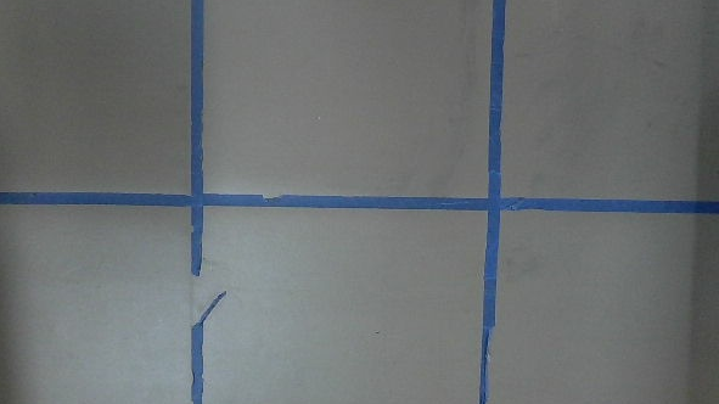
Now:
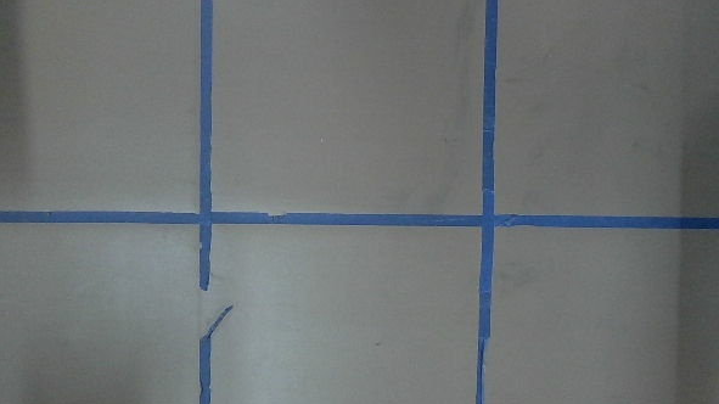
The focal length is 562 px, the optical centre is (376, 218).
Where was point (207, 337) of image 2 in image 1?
[199, 325]
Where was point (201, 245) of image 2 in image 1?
[192, 228]
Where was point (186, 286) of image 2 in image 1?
[177, 271]
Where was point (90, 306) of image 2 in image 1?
[77, 291]
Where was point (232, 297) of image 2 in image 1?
[226, 283]
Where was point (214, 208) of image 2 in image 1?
[206, 190]
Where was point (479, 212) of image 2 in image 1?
[485, 195]
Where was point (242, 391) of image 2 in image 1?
[236, 380]
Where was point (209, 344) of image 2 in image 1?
[202, 332]
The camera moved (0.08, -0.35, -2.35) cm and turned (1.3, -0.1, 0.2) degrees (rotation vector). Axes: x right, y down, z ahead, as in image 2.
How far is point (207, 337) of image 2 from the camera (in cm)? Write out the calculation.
Match in image 1: (199, 325)
Lens distortion: small
Corrected for the turn = (199, 325) rotated by (-1.3, 0.1, -0.2) degrees = (200, 339)
Parallax in x = 200 - 207 = -7 px, too small to triangulate
Depth ~ 50.3 cm
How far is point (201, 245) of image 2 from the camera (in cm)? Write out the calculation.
Match in image 1: (192, 228)
Lens distortion: small
Corrected for the turn = (192, 228) rotated by (-1.3, 0.1, -0.2) degrees = (193, 241)
Parallax in x = 193 - 201 = -8 px, too small to triangulate
Depth ~ 49.8 cm
